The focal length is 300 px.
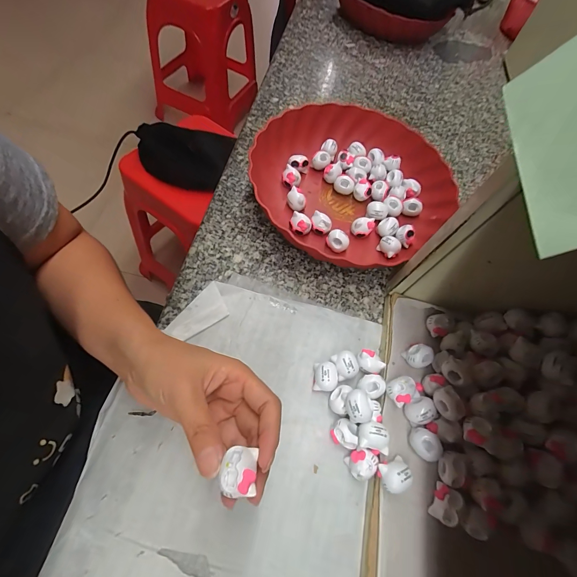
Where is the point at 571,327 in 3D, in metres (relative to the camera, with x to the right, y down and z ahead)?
(0.242, 0.034, 0.257)

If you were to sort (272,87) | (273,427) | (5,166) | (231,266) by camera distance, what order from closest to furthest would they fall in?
1. (273,427)
2. (5,166)
3. (231,266)
4. (272,87)

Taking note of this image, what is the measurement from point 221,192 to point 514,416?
37.5 cm

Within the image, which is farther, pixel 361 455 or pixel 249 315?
pixel 249 315

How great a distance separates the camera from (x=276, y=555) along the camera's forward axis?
0.220 meters

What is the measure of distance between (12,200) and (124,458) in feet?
0.703

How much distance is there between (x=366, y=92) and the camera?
1.704ft

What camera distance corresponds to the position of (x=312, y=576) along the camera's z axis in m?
0.218

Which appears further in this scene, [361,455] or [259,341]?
[259,341]

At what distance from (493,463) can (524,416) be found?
0.047 metres

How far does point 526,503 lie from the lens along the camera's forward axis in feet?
0.768

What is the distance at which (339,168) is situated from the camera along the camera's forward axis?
0.396 metres

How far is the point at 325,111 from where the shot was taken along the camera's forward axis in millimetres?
406

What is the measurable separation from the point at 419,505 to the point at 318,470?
82mm

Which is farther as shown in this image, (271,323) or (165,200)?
(165,200)

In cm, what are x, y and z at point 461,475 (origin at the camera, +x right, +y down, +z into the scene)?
(13.2, 14.2, 22.9)

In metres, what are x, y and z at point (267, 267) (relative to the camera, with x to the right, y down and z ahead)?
(-0.023, -0.023, 0.332)

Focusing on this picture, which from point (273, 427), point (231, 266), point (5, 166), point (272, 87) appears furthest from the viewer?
point (272, 87)

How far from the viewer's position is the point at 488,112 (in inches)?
21.06

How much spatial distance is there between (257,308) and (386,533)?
8.28 inches

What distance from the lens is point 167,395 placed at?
18.6 cm

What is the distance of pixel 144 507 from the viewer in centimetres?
22.3

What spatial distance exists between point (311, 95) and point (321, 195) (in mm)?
230
